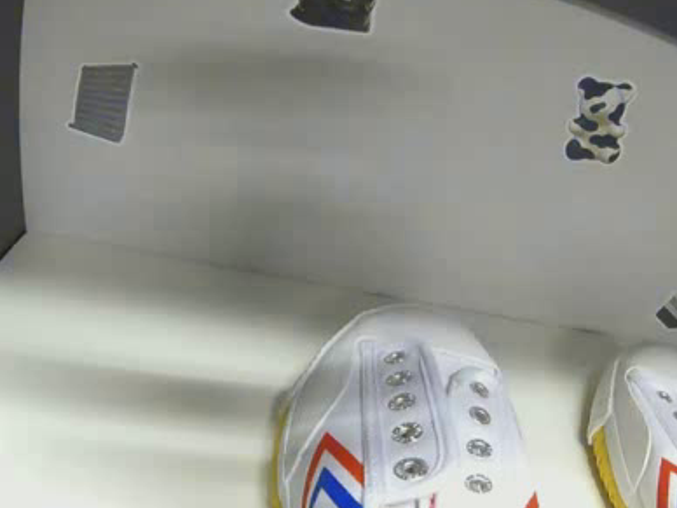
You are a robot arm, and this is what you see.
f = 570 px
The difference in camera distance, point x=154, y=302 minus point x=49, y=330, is 4.0 cm.
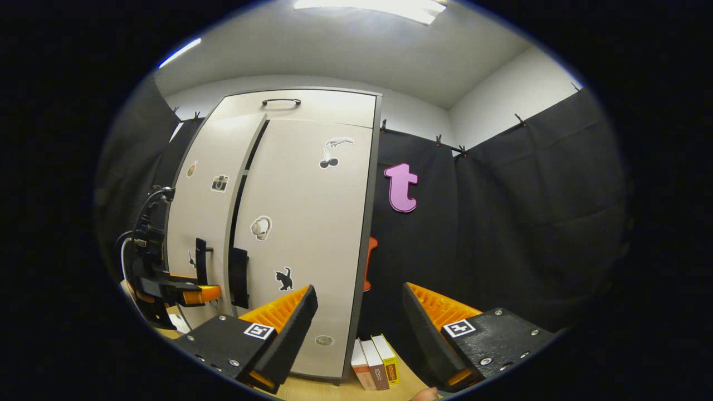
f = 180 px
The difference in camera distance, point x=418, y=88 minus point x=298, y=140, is 123.7 cm.
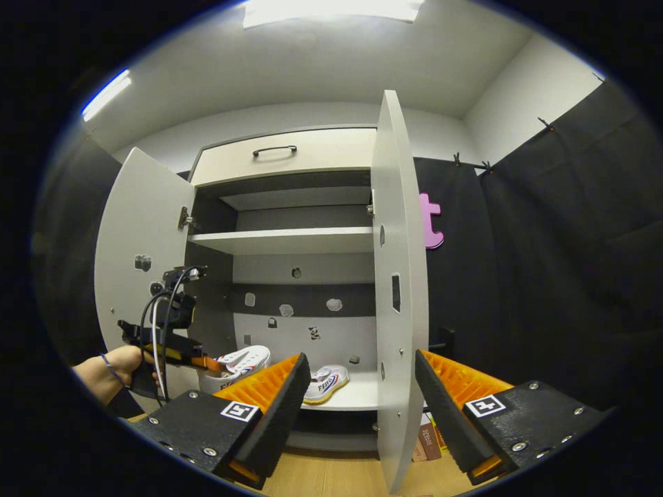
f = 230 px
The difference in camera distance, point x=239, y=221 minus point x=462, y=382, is 69.9 cm.
